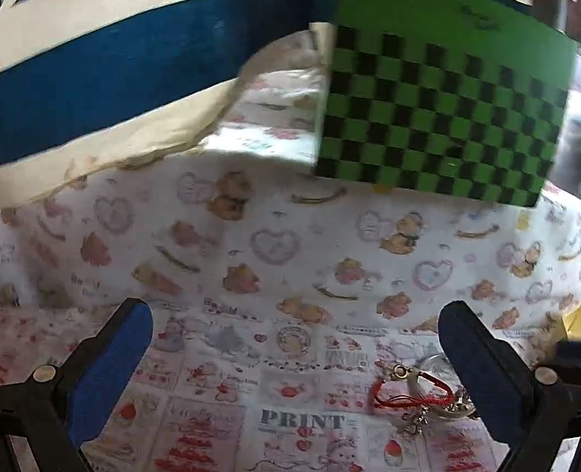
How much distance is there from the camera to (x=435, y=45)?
15.6 cm

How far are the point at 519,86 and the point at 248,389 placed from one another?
269mm

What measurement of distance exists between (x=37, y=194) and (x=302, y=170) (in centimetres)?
19.3

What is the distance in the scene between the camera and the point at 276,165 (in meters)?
0.23

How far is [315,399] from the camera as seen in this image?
0.702ft

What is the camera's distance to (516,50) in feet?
0.49

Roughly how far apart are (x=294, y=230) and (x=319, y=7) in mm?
153

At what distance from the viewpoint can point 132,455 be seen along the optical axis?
0.518 feet

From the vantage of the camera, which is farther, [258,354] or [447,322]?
[258,354]

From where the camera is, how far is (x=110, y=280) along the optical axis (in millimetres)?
274

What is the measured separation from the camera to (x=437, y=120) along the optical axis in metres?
0.18

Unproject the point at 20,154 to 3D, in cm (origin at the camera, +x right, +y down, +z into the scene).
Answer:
(-17.6, -4.8, 16.2)

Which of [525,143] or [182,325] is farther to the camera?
[182,325]

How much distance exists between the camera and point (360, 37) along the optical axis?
15.8cm

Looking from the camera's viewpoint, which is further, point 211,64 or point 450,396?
point 450,396

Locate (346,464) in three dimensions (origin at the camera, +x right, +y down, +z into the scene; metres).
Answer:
(0.033, 0.139, 0.169)

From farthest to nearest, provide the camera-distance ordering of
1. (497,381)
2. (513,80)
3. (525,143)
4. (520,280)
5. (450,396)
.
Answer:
(520,280) → (450,396) → (525,143) → (513,80) → (497,381)

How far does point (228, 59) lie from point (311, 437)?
0.836 ft

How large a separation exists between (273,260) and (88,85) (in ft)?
0.59

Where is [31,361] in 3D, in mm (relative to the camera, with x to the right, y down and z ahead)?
(-206, 107, 198)

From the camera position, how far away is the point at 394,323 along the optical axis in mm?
290

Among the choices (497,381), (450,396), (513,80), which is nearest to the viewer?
(497,381)

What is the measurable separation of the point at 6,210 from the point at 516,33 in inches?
18.15
